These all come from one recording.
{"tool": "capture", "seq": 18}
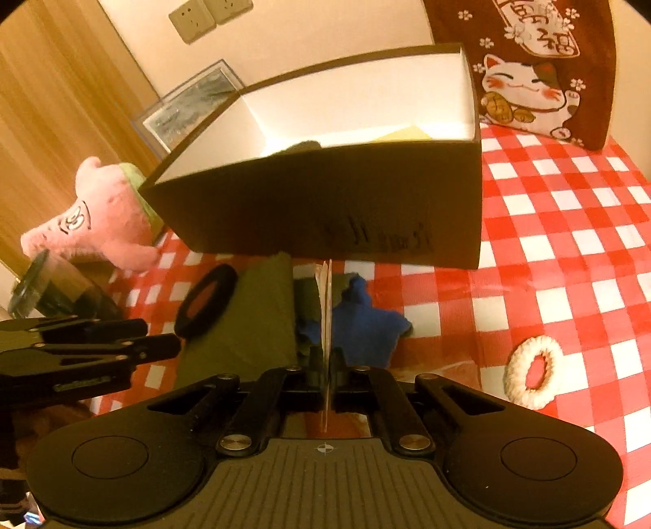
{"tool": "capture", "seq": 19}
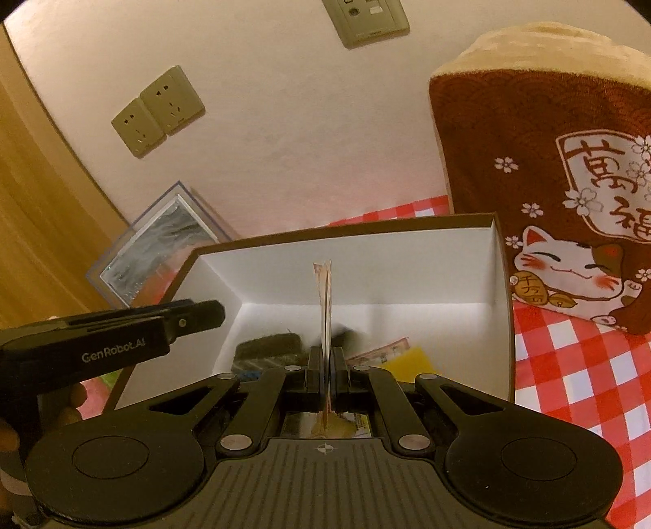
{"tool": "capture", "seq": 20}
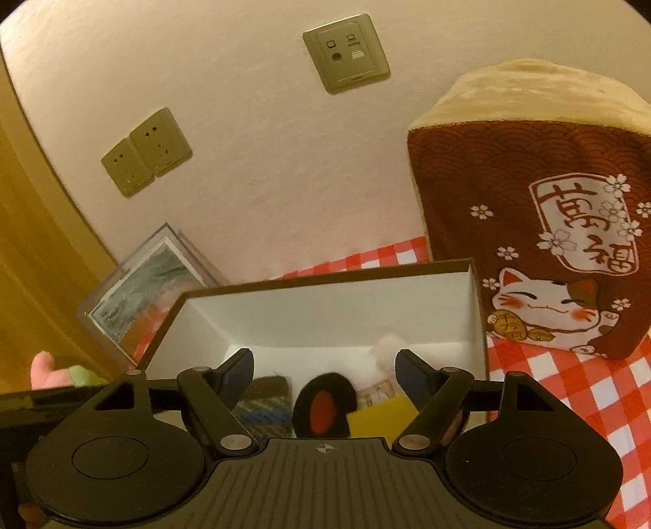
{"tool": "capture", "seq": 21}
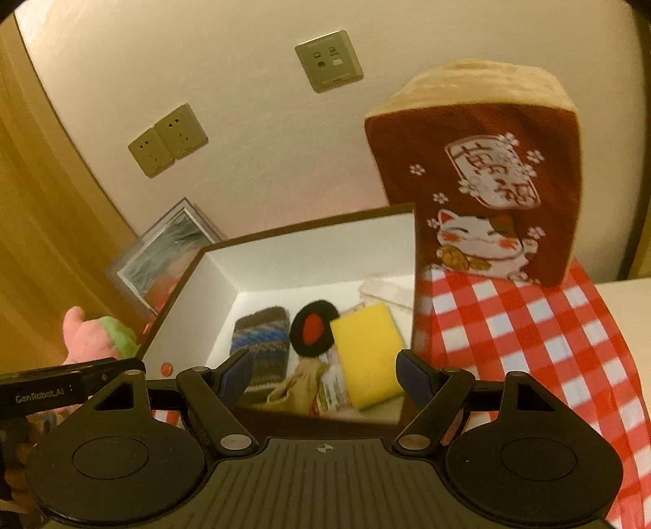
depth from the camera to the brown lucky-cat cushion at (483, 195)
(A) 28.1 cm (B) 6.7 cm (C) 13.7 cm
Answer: (A)
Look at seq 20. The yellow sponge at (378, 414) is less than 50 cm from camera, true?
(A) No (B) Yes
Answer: (B)
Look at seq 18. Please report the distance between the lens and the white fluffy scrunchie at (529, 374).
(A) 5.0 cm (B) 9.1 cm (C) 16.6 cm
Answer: (C)
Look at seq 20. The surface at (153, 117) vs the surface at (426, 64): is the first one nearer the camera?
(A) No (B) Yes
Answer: (A)
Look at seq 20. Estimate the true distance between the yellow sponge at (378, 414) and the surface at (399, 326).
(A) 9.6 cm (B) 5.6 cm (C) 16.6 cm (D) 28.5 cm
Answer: (A)
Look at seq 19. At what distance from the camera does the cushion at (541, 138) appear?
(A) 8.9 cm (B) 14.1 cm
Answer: (B)
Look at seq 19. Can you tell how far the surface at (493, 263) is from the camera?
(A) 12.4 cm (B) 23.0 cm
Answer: (B)
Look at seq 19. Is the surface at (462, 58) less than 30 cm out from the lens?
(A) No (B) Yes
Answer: (B)
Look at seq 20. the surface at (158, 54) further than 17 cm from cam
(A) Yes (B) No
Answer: (A)
